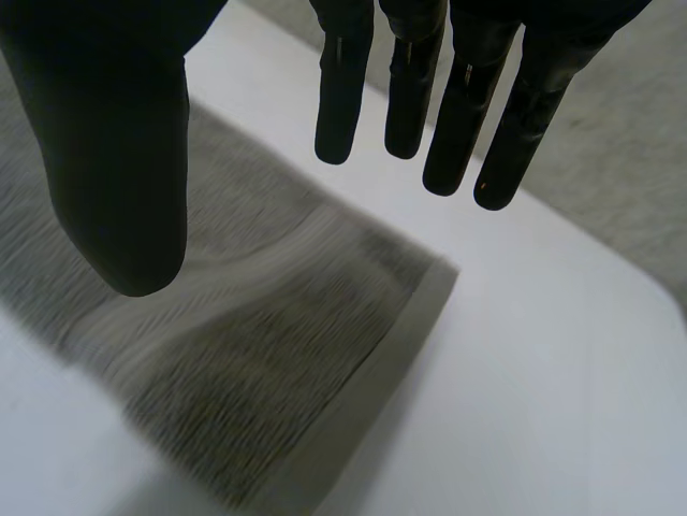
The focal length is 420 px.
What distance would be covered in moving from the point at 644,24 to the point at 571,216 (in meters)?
0.238

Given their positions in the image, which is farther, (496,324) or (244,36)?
(244,36)

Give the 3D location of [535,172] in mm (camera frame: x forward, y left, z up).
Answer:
(590, -274, 115)

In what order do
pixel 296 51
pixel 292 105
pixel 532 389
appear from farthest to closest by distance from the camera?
pixel 296 51, pixel 292 105, pixel 532 389

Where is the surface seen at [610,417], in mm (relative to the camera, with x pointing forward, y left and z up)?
(341, -221, -133)

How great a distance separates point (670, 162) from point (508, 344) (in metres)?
0.354

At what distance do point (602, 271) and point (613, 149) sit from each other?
0.160 m

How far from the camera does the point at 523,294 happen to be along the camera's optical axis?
1.354ft

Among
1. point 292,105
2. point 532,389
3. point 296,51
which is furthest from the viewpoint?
point 296,51

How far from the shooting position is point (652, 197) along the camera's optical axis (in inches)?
21.04

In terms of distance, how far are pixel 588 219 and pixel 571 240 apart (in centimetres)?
7.5

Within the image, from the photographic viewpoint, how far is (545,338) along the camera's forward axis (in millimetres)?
381

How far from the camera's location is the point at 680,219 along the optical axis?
1.739ft

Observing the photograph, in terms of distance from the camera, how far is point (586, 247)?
1.757 feet

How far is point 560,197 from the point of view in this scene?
587 mm

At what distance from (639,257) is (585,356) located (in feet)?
0.902

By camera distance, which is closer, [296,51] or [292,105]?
[292,105]

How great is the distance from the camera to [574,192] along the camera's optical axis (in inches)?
22.65

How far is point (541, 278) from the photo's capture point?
440 mm

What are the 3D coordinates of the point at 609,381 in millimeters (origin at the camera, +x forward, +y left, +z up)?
(370, -238, -112)

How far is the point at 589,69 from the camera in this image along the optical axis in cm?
51.6

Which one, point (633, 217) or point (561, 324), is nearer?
point (561, 324)

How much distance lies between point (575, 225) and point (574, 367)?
0.292m
